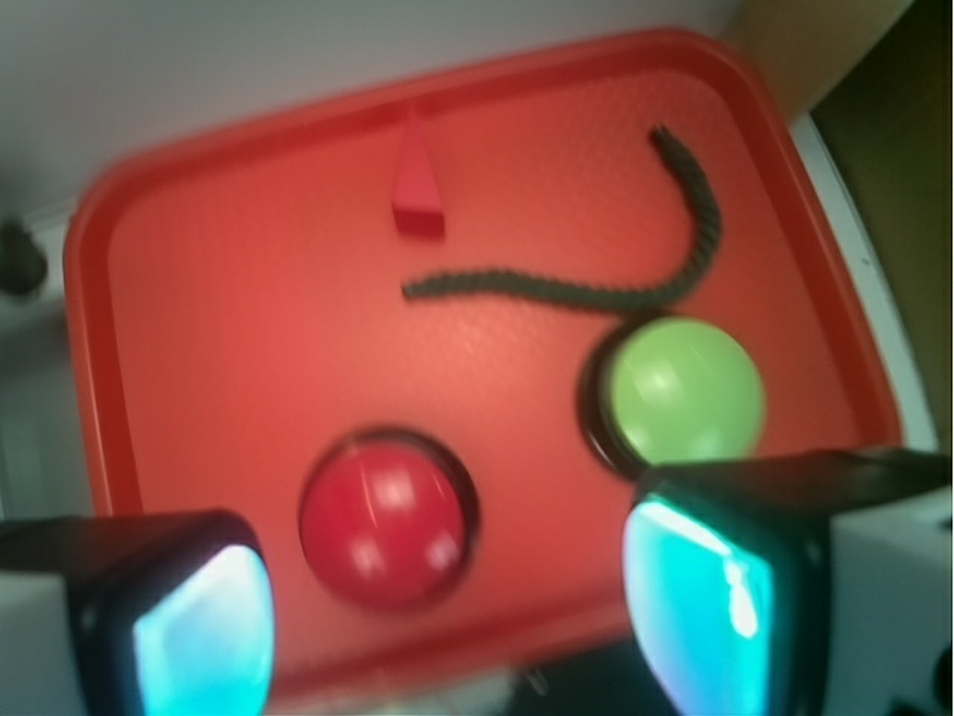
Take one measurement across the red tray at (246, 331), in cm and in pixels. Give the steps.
Real size ~ 40.5 cm
Edges: (89, 461), (848, 280)
Size in the image = sqrt((848 - 89)**2 + (461 - 280)**2) = 780 px
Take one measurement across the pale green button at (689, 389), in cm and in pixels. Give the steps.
Real size ~ 7.3 cm
Edges: (604, 393), (762, 386)
Size in the image = sqrt((762 - 604)**2 + (393 - 386)**2) = 158 px
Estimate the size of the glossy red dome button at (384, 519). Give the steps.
Real size ~ 7.9 cm
Edges: (300, 519), (476, 519)
Size in the image = 476 - 300 = 176 px
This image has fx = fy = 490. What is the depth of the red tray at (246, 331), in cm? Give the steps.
Depth = focal length * real size / size in the image = 490 * 40.5 / 780 = 25.4 cm
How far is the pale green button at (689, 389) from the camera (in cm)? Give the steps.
Depth = focal length * real size / size in the image = 490 * 7.3 / 158 = 22.6 cm
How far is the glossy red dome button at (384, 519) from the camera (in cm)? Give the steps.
Depth = focal length * real size / size in the image = 490 * 7.9 / 176 = 22.0 cm
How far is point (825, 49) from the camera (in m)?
0.230
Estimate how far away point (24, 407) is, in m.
0.264
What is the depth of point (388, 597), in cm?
21.4
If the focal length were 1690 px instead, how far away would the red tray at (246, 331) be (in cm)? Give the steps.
Depth = focal length * real size / size in the image = 1690 * 40.5 / 780 = 87.8 cm
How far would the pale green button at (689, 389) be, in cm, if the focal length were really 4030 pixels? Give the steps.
Depth = focal length * real size / size in the image = 4030 * 7.3 / 158 = 186.2 cm
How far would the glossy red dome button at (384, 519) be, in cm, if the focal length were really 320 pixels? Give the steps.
Depth = focal length * real size / size in the image = 320 * 7.9 / 176 = 14.4 cm
